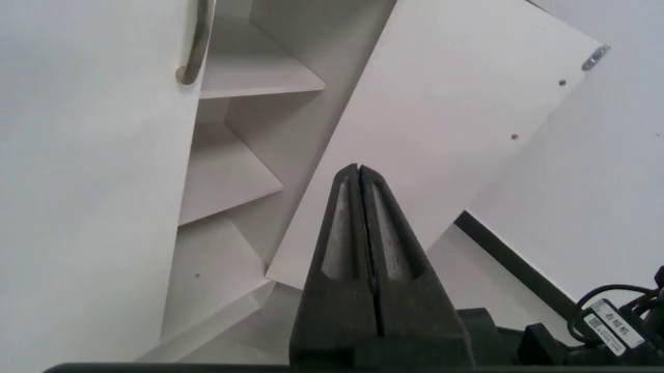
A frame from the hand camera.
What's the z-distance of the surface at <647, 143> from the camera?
That's 92.6 cm.
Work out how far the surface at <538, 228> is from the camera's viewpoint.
About 118.0 cm.
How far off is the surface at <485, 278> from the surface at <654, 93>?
approx 74.2 cm
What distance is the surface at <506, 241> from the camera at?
Close to 127.4 cm.
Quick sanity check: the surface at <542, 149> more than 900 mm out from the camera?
yes
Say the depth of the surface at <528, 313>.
Its depth is about 118.0 cm.
